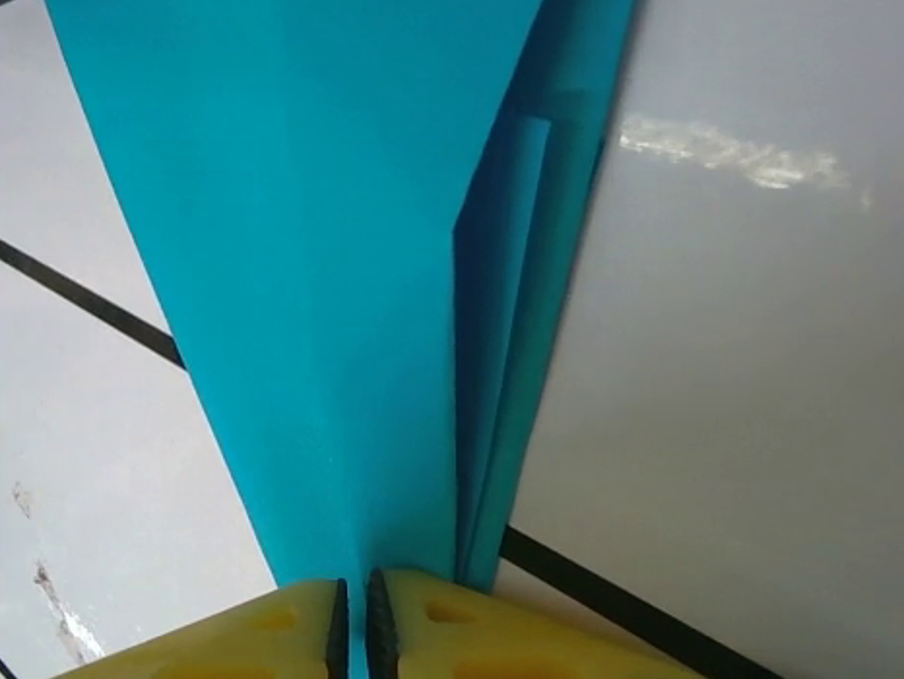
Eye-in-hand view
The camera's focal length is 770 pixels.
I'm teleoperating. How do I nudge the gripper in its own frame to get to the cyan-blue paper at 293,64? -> 0.008 m left / 0.061 m up / 0.021 m forward
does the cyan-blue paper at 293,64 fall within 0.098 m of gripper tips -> yes
